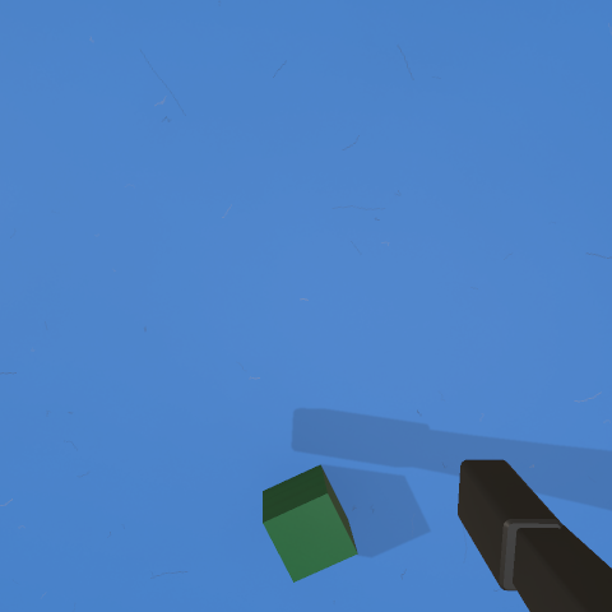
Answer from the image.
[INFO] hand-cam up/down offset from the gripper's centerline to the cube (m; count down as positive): +0.029
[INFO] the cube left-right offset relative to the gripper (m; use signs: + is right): +0.021
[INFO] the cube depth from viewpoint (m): 0.157
